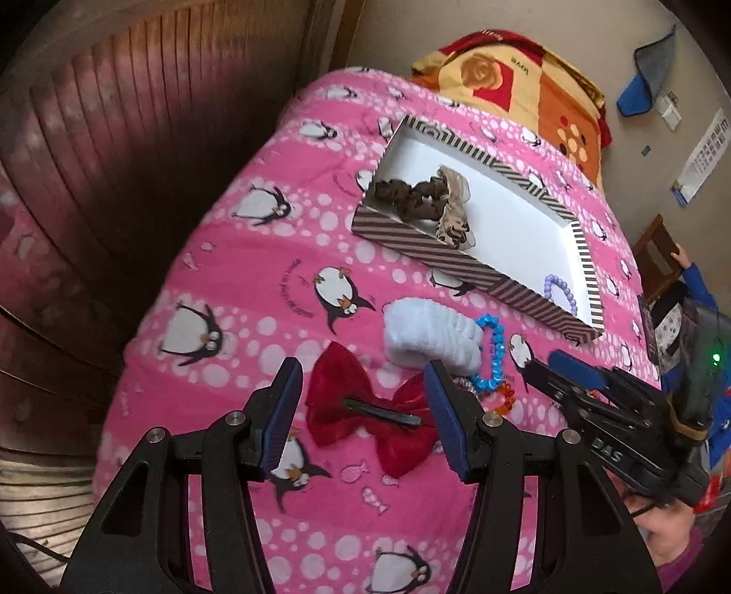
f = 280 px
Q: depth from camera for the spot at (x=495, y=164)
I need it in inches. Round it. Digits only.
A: 14
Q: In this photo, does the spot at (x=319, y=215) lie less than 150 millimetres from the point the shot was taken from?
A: No.
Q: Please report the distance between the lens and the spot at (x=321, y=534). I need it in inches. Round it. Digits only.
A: 5
